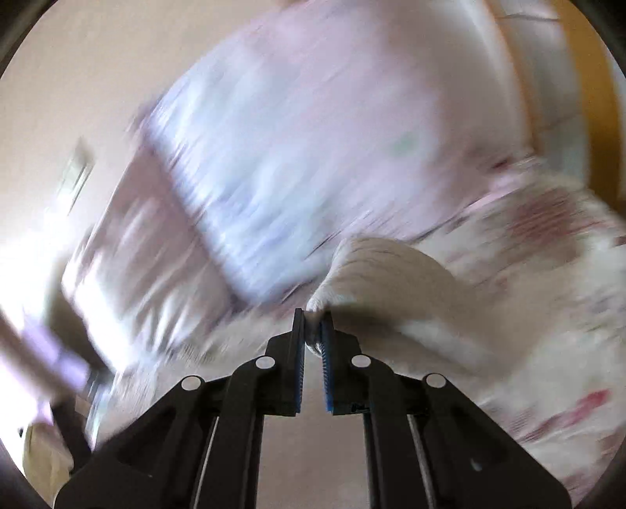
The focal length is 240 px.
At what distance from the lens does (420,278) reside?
12.6cm

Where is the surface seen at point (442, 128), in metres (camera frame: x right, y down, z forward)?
(0.170, -0.165, 0.250)

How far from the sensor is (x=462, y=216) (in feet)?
0.96

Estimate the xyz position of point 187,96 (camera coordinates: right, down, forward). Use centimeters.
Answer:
(-17.4, -22.1, 25.0)

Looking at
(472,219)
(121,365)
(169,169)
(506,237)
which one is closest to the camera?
(506,237)

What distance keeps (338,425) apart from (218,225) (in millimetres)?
301

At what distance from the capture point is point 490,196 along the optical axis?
28.3 centimetres

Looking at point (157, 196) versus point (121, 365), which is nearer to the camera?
point (157, 196)

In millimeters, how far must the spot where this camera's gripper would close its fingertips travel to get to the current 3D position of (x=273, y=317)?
220

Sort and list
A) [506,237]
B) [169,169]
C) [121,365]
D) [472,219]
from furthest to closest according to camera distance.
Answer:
1. [121,365]
2. [169,169]
3. [472,219]
4. [506,237]

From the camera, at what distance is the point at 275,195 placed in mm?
293

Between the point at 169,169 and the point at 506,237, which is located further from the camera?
the point at 169,169

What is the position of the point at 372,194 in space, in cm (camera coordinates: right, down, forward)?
(7.3, -7.3, 28.2)

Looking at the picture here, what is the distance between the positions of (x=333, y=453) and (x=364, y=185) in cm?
29.1

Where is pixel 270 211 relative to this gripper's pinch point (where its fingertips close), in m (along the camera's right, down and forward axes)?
(-0.055, -0.092, 0.175)

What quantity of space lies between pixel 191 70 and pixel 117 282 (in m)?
0.37

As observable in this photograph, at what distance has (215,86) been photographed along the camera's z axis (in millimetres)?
239

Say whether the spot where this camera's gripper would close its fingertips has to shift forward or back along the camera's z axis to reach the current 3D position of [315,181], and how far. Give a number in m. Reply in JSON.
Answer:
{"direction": "forward", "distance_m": 0.149}

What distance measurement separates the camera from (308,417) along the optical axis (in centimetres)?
20.8

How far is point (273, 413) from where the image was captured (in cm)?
6.1

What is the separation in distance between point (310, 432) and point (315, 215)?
25.3 centimetres

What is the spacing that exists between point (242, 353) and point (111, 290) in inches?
11.06

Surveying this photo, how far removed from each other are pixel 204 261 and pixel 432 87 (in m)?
0.43

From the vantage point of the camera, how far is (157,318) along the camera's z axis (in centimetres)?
36.5

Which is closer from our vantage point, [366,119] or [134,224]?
[366,119]

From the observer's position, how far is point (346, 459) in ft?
0.51

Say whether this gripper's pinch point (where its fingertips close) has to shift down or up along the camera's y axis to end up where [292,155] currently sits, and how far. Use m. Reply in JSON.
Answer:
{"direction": "up", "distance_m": 0.153}
